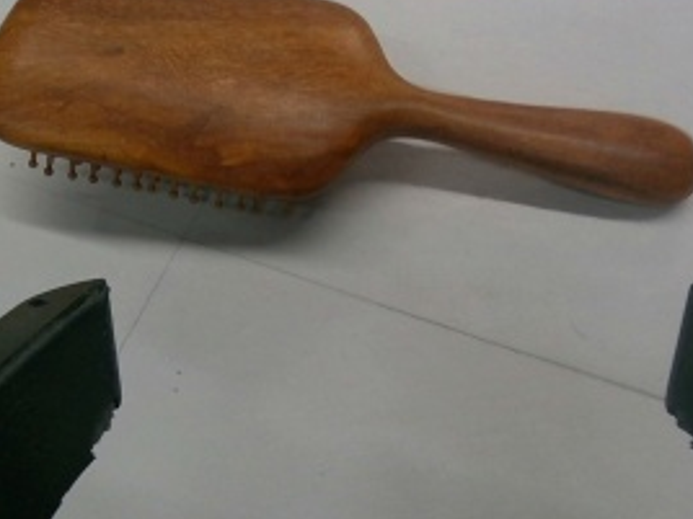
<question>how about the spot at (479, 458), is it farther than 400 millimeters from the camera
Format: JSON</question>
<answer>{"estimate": false}</answer>
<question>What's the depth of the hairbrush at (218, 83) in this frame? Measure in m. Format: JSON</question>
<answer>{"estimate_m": 0.178}</answer>
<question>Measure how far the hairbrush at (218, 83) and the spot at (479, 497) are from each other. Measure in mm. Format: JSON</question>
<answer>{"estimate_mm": 148}</answer>
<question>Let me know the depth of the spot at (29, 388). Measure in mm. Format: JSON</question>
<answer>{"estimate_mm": 67}</answer>
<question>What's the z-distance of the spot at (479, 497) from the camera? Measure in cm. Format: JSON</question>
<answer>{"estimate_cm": 16.1}</answer>
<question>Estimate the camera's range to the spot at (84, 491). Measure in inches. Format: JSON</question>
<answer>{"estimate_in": 6.8}</answer>
